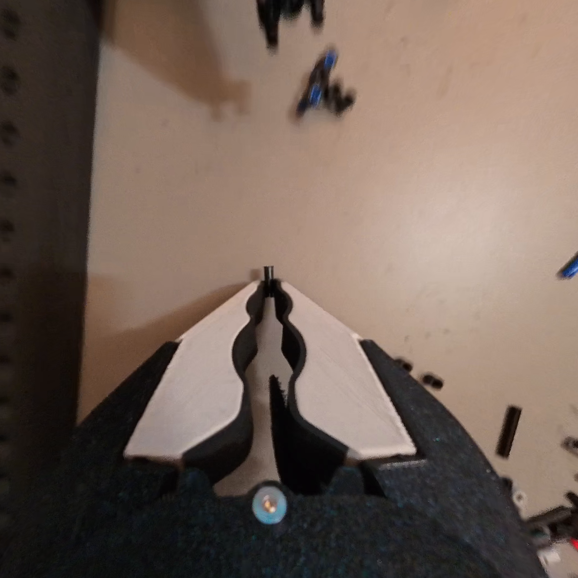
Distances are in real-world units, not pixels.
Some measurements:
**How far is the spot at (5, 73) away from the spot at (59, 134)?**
About 3.0 centimeters

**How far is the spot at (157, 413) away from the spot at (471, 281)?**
About 17.0 centimeters

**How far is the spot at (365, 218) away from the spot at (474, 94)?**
About 7.9 centimeters

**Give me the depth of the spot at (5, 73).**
About 13.3 centimeters

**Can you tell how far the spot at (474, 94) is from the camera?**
About 16.4 centimeters

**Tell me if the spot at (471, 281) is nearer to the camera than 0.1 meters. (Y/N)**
N

